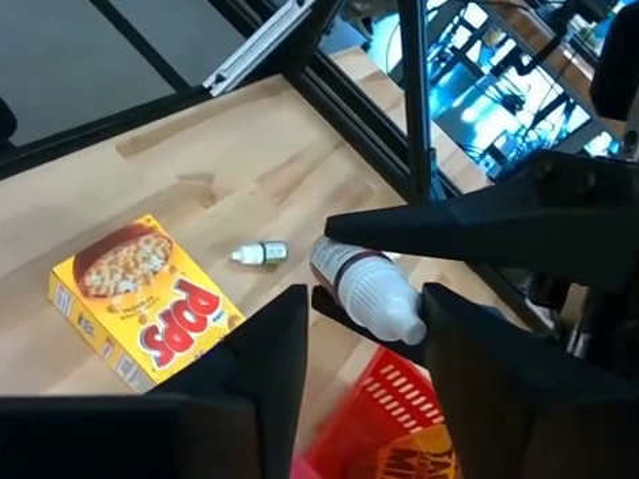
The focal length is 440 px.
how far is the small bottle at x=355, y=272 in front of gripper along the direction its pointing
0.4 in ahead.

